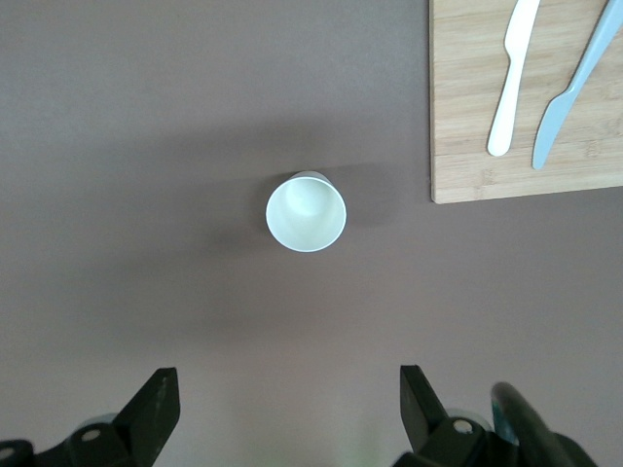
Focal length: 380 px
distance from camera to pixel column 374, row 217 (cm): 44.6
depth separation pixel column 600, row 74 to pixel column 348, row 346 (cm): 13.8
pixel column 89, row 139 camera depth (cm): 41.9
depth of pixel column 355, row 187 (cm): 43.4
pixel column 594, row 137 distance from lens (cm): 39.1
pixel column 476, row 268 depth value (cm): 46.5
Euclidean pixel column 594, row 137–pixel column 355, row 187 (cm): 25.4
